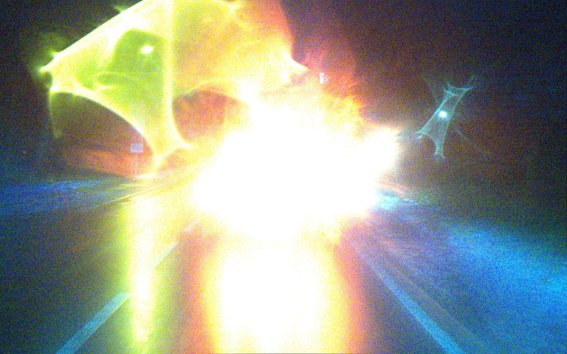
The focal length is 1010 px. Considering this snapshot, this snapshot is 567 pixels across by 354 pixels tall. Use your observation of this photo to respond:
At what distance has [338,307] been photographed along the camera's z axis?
398 inches

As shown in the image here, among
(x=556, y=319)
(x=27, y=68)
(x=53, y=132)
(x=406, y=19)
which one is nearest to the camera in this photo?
(x=556, y=319)

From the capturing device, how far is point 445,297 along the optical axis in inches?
421

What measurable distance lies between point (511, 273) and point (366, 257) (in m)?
3.38

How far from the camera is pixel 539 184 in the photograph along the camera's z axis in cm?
4343

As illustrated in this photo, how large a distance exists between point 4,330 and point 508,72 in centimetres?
3234

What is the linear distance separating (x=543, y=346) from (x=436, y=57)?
1549 inches

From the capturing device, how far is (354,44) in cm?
7225

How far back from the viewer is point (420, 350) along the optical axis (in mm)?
8024

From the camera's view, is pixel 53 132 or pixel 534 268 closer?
pixel 534 268

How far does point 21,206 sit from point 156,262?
40.7 ft

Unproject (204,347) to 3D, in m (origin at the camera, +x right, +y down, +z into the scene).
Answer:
(-0.62, 1.39, 8.11)

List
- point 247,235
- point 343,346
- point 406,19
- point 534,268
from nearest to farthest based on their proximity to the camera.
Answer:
point 343,346 < point 534,268 < point 247,235 < point 406,19

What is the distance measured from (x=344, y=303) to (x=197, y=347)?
9.01 feet

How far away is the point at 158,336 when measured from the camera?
8.46 meters

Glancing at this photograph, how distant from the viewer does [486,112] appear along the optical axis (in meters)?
43.5

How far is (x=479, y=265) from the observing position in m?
13.4

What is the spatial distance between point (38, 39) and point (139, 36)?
257 inches

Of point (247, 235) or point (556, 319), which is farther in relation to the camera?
point (247, 235)

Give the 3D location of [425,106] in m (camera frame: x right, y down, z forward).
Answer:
(6.57, -3.03, 46.19)

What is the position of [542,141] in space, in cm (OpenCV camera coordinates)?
(1015, -124, 3943)

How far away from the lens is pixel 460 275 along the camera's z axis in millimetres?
12272

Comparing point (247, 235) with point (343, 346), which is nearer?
point (343, 346)
